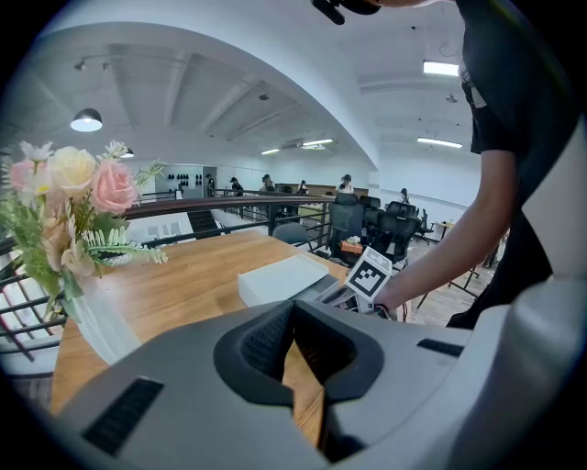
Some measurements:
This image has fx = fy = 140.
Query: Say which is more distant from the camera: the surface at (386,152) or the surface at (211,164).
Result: The surface at (211,164)
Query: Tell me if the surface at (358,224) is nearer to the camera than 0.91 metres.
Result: No
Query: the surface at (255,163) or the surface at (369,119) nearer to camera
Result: The surface at (369,119)
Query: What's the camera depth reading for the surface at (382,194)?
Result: 4.81 metres
